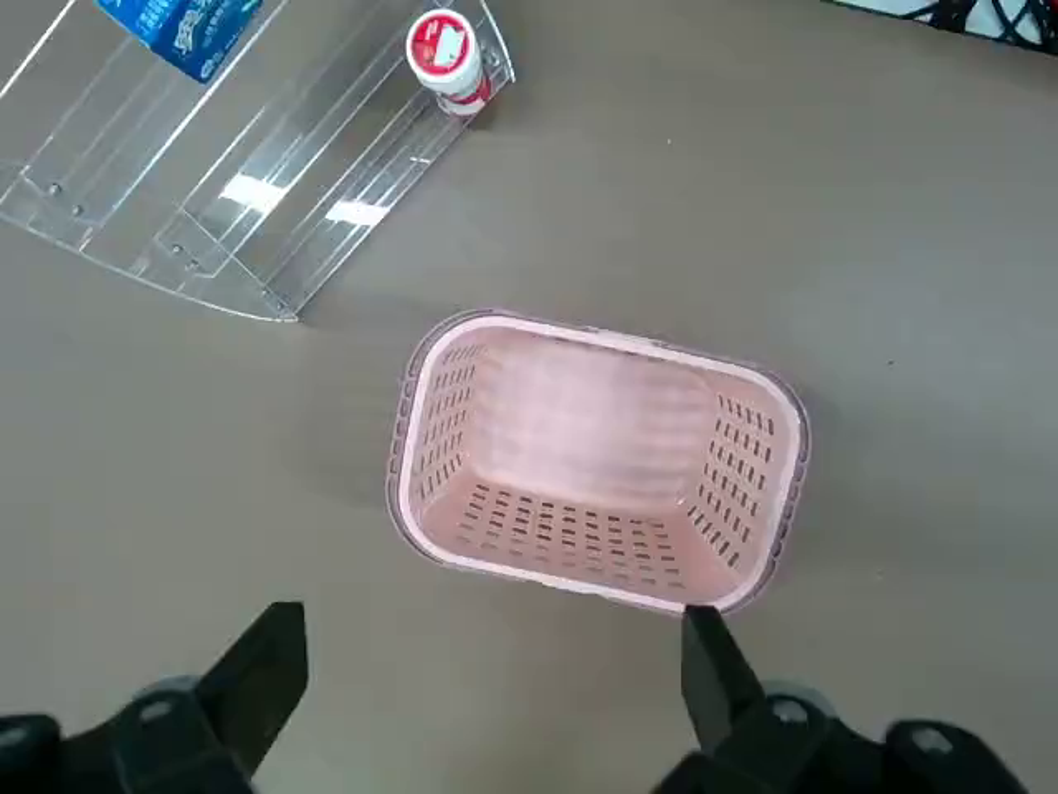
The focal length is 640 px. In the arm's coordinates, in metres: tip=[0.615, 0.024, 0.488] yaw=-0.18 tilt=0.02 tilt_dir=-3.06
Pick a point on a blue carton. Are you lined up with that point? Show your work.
Blue carton: pixel (192, 33)
Where the gripper would land: (543, 392)
Offset right in the picture: about -0.205 m
Offset up in the picture: about 0.241 m
Picture right, in the arm's axes = (cos(yaw), sin(yaw)) = (cos(-0.18), sin(-0.18)) = (0.984, -0.179)
Picture up, in the arm's axes = (-sin(yaw), cos(yaw)) = (0.179, 0.984)
Move = offset right * picture right + offset up * picture up = -0.205 * (0.984, -0.179) + 0.241 * (0.179, 0.984) = (-0.159, 0.274) m
New position = tip + move = (0.615, 0.024) + (-0.159, 0.274) = (0.456, 0.298) m
Length of the move = sqrt((-0.159)^2 + 0.274^2) = 0.317 m
Lined up (within 0.02 m)? 0.317 >= 0.02, so no
